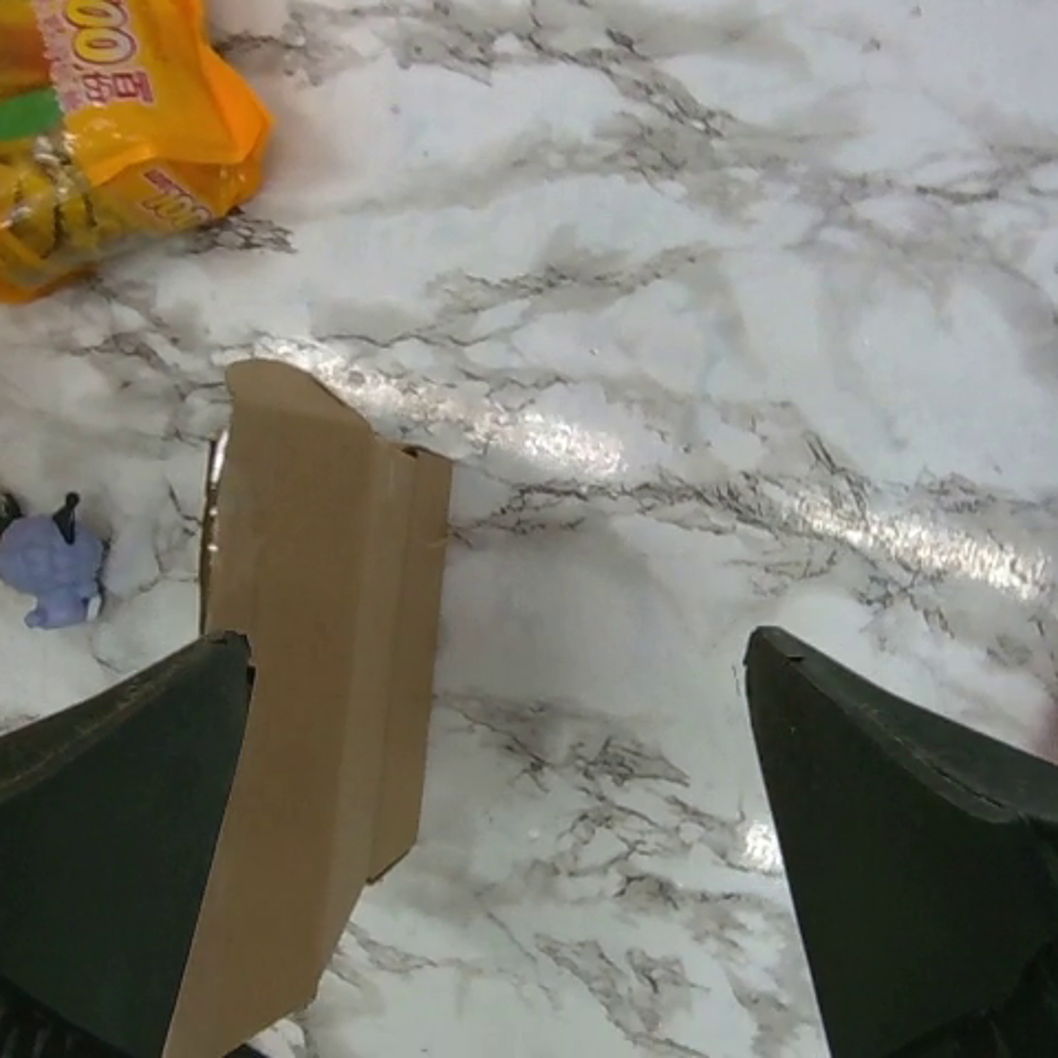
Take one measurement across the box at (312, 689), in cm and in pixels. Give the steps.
Actual span ≈ 19.0 cm
Edges: (288, 1013), (335, 400)
Span in the image = √((335 − 288)² + (1013 − 400)²) = 615 px
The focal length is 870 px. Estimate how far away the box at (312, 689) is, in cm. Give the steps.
Distance = focal length × actual span ÷ span in the image = 870 × 19.0 ÷ 615 = 26.9 cm
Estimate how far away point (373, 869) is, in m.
0.339
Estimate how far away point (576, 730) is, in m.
0.383
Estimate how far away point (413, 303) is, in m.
0.404
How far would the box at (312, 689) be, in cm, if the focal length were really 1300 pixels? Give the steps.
Distance = focal length × actual span ÷ span in the image = 1300 × 19.0 ÷ 615 = 40.2 cm
